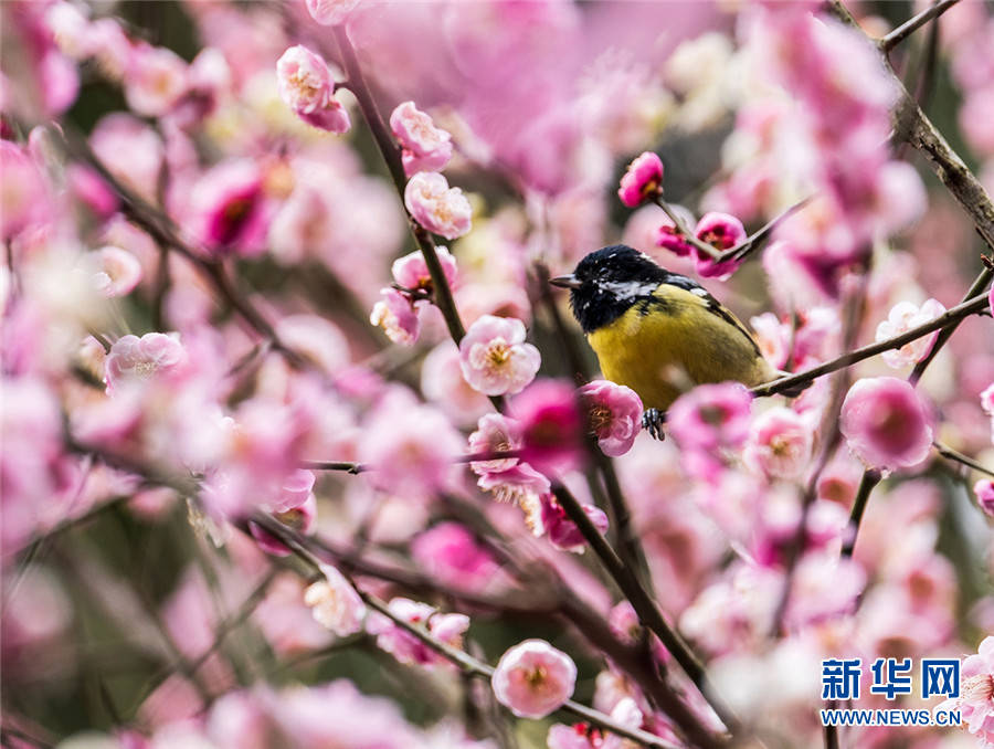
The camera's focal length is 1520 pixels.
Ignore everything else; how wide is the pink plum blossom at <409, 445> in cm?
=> Approximately 2.5 cm.
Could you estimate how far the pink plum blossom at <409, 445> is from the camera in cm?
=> Estimated at 36.1 cm.
